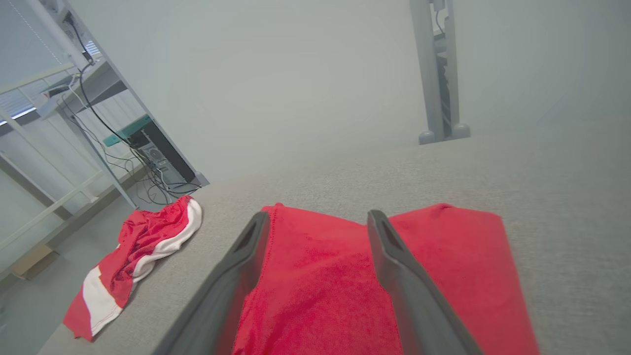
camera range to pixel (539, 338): 12.8 cm
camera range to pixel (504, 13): 41.8 cm
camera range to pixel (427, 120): 59.3 cm
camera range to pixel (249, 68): 66.8 cm
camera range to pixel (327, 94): 63.8 cm
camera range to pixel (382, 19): 49.1 cm
